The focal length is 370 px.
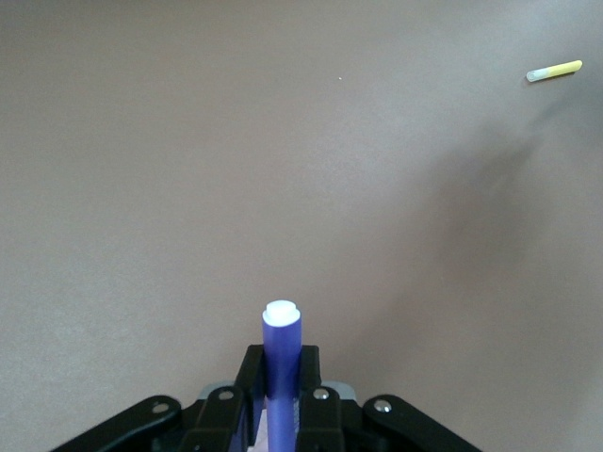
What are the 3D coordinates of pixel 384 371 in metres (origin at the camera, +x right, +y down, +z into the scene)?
(0.068, 0.120, 0.310)

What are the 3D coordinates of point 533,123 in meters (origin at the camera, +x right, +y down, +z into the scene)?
(0.316, -0.147, 0.499)

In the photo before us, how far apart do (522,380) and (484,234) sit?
0.151 meters

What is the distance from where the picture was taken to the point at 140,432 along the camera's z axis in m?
0.099

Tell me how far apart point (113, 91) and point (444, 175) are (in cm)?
34.1

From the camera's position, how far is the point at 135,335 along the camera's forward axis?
0.257m

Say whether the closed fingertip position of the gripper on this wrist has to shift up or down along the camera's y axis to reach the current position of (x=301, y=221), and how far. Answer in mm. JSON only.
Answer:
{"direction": "up", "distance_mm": 70}

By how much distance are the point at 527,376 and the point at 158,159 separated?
1.316 feet

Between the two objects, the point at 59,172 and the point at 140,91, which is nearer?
the point at 59,172

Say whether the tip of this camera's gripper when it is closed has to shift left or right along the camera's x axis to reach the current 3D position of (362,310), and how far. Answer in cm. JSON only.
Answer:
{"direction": "right", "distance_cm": 6.1}

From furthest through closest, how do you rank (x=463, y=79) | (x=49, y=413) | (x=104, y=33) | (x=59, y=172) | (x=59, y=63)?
(x=463, y=79), (x=104, y=33), (x=59, y=63), (x=59, y=172), (x=49, y=413)

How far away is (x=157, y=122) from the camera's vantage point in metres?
0.316

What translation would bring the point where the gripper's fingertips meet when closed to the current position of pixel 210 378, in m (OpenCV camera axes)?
(-0.058, 0.046, 0.100)

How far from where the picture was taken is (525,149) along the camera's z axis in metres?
0.474

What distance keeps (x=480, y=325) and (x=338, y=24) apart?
0.372 meters

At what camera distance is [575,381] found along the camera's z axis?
37.4cm

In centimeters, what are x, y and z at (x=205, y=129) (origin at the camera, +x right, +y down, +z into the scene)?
(-8.9, -9.1, 32.9)

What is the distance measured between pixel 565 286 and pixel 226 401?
44.3cm

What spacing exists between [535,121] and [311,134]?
0.347 metres

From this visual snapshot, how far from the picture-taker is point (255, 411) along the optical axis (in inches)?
5.34

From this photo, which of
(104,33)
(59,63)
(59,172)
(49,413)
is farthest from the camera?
(104,33)

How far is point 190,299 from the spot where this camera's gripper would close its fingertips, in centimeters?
13.7

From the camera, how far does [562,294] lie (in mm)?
411

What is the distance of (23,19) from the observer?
30.7 centimetres

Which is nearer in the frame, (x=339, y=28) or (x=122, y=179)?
(x=122, y=179)

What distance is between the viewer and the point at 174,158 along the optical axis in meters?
0.311

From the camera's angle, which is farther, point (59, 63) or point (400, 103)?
point (400, 103)
